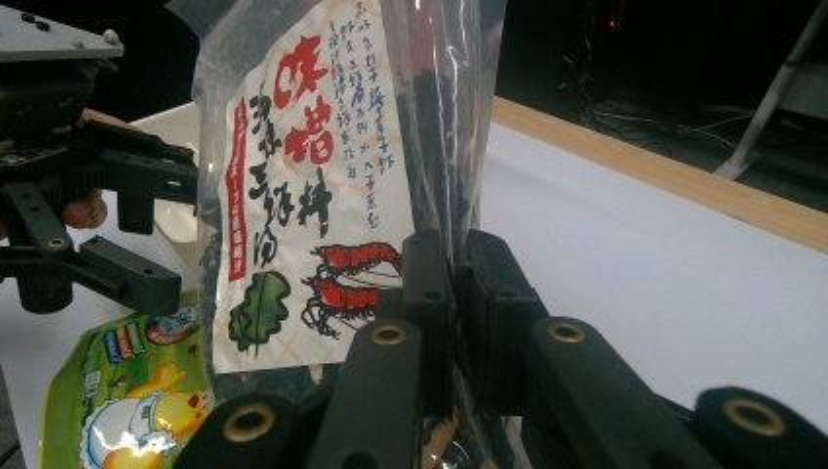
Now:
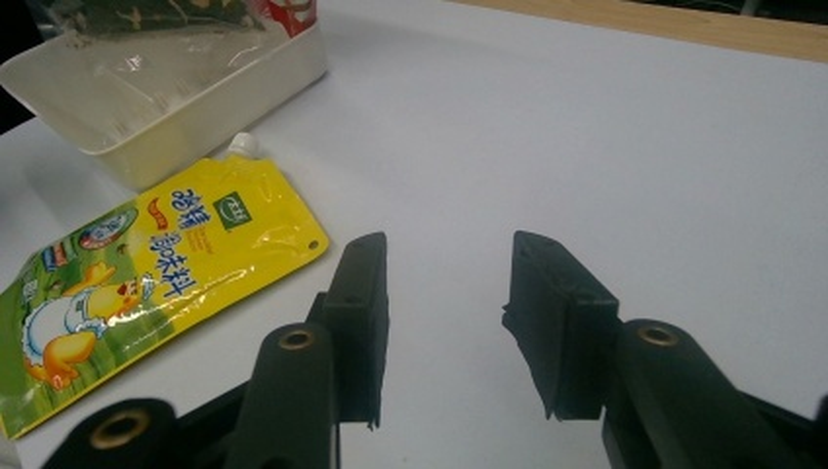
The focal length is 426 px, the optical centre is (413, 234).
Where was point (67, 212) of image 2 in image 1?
hidden
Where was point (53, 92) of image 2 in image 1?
hidden
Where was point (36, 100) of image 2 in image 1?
hidden
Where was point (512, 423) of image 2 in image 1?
out of view
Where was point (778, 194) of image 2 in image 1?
out of view
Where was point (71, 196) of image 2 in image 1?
hidden
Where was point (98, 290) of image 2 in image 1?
[167, 396]
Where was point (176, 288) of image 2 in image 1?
hidden
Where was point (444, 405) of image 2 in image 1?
out of view
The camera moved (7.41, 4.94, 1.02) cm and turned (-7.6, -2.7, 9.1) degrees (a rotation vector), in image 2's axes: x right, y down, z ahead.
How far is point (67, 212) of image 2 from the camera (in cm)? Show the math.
Same point in image 1: hidden, so can't triangulate
Estimated depth: about 35.7 cm
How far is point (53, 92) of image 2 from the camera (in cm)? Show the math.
Same point in image 1: hidden, so can't triangulate
Estimated depth: about 36.4 cm
